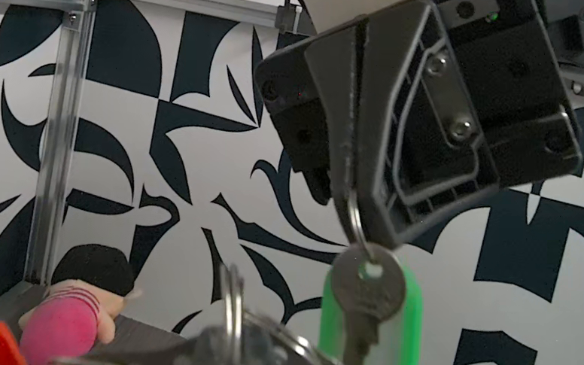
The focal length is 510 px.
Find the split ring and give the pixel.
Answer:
(351, 223)

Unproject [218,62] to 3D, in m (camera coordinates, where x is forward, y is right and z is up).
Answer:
(0.737, -0.112, 0.172)

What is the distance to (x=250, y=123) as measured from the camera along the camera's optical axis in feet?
2.476

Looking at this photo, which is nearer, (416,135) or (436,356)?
(416,135)

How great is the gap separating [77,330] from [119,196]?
231mm

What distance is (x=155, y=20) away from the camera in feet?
2.392

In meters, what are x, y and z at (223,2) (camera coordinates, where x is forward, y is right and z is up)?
(0.691, -0.099, 0.244)

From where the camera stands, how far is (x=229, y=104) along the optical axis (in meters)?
0.751

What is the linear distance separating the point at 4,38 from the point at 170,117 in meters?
0.262

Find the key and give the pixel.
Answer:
(368, 287)

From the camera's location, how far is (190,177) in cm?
78.3

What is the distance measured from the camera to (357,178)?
0.126 metres

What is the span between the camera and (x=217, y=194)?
2.576ft

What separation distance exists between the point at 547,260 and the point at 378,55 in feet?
2.254

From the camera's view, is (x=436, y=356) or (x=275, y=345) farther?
(x=436, y=356)

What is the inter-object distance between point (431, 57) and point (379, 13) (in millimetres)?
23

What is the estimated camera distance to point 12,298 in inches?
29.34

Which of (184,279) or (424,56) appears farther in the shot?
(184,279)

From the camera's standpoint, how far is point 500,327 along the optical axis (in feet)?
2.582
